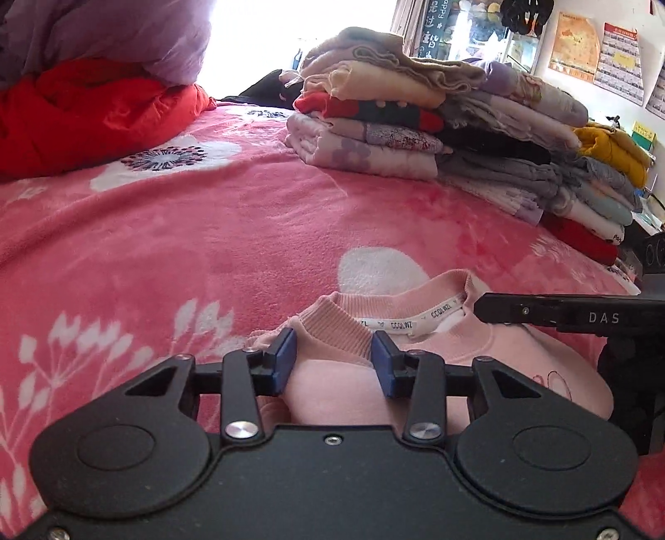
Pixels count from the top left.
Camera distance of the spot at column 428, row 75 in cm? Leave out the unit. 35.1
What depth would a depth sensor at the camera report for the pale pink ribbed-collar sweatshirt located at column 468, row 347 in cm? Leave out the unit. 16.1
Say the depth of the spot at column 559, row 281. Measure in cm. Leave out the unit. 31.0
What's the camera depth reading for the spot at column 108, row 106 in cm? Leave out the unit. 28.0
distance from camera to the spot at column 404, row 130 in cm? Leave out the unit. 40.2
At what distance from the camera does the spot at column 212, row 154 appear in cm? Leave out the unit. 37.8
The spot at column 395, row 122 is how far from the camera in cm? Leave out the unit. 39.3
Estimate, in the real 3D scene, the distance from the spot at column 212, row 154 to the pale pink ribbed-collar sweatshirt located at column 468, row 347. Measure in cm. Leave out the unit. 38.1
